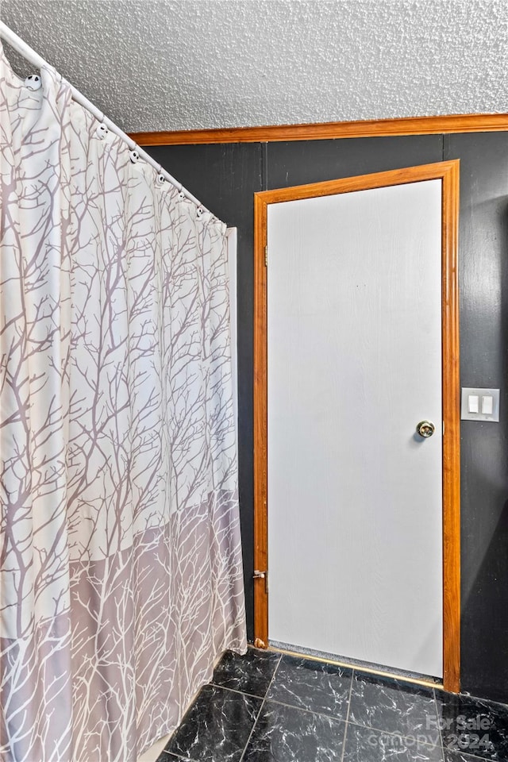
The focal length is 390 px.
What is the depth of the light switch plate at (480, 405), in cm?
152.2
